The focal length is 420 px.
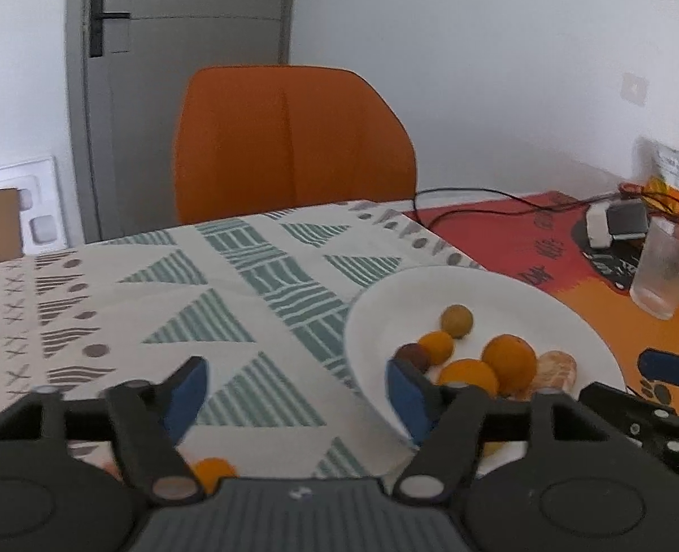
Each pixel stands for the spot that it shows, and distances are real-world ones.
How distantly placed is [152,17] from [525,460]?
1627 mm

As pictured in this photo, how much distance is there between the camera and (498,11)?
779 millimetres

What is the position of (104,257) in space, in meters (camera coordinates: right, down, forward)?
(-0.227, -0.017, 0.362)

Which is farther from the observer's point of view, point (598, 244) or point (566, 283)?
point (598, 244)

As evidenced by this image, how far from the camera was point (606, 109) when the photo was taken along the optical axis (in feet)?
2.149

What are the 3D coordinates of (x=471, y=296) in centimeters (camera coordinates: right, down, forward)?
(11.0, 1.8, 33.7)

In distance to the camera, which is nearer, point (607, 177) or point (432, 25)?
point (607, 177)

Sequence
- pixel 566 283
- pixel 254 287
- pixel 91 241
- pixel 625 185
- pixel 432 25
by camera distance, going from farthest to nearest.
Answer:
pixel 91 241, pixel 432 25, pixel 625 185, pixel 566 283, pixel 254 287

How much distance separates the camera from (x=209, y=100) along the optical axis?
0.609 metres

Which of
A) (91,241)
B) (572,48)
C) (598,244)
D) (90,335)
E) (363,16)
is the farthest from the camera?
(91,241)

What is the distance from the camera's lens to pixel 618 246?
56.3 cm

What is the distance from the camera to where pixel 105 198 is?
4.648 feet

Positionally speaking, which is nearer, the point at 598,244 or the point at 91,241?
the point at 598,244

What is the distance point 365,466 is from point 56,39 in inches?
61.63

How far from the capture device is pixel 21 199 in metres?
1.196

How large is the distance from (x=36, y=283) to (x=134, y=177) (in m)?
1.304

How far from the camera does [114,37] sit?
1.144 metres

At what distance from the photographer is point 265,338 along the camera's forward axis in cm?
29.9

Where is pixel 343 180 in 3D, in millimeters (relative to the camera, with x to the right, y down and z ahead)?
(8, -183, 794)

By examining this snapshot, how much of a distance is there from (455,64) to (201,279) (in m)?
0.897

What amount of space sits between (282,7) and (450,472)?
5.876 feet

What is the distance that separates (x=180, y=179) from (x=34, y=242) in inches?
46.17

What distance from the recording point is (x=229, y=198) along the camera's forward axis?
64.5 centimetres
